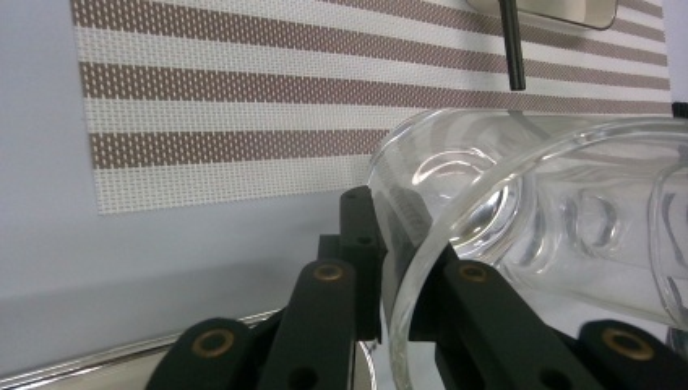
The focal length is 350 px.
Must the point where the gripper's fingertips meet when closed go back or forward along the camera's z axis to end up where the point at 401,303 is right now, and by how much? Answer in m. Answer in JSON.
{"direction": "back", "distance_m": 0.034}

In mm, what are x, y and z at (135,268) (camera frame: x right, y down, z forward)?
(-68, 24, 114)

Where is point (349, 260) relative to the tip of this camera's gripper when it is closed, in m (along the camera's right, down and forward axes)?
(-0.008, 0.007, -0.035)

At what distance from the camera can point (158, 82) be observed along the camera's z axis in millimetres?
120

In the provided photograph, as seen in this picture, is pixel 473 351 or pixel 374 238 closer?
pixel 473 351

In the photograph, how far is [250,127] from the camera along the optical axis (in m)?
0.135

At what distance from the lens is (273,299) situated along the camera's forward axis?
137 mm

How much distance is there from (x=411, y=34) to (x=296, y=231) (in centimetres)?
11.5

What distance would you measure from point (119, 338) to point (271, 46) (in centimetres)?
11.7

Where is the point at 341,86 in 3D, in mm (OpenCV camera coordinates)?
(-1, -48, 156)

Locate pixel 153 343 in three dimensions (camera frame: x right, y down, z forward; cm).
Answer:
(-6.4, 4.9, 11.6)

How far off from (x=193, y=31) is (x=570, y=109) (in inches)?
9.69

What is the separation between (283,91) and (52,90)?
74mm

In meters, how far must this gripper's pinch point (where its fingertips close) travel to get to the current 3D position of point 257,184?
0.050

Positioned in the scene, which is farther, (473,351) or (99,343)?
(99,343)

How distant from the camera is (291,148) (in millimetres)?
143

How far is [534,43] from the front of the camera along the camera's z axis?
23.0 cm

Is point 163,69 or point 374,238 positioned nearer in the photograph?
point 374,238

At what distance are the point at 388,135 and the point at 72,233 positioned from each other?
0.126 meters

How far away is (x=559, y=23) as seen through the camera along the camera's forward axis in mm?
243

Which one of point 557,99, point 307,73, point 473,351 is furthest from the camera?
point 557,99

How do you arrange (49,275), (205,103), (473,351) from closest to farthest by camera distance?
(473,351) < (49,275) < (205,103)

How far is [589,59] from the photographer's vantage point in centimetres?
26.4

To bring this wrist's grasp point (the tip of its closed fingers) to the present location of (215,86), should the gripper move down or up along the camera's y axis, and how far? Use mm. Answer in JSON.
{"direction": "up", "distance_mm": 47}

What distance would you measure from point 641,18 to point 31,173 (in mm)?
439

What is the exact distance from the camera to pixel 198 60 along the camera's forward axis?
0.127 meters

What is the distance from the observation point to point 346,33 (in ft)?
0.519
